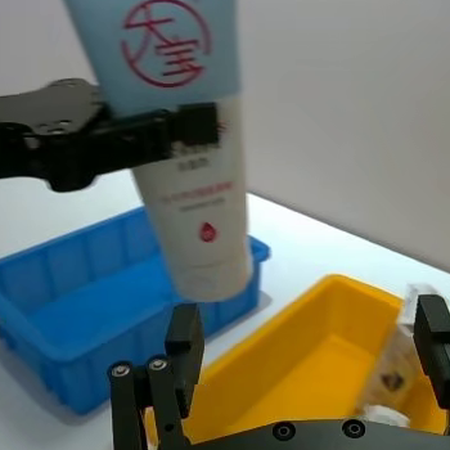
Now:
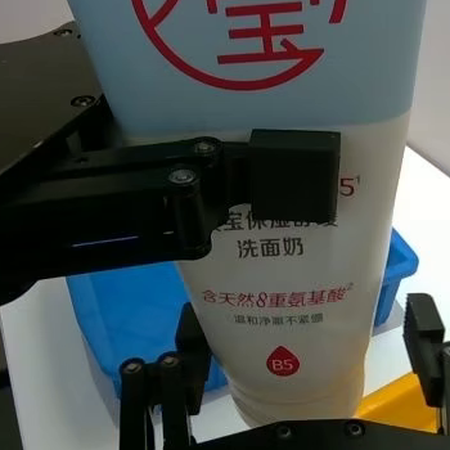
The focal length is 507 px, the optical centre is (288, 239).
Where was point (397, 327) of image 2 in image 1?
[266, 305]
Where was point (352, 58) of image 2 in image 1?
[227, 70]
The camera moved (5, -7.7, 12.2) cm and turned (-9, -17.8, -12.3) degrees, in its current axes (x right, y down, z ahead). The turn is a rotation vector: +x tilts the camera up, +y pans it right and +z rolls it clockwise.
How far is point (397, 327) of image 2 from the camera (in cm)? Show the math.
In image 1: (266, 305)
Lens distortion: small
Corrected for the turn = (266, 305) rotated by (9, 17.8, 12.3) degrees = (420, 237)
Parallax in y = 237 - 327 = -90 px
Pixels from centre = 237 - 239 = -2 px
Depth = (focal length * move down - pixels from centre * move ahead) / parallax = (507 * (-7.7) - (-2) * 12.2) / (-90) = (-3903.9 - (-24.4)) / (-90) = -3879.5 / (-90) = 43.1 cm
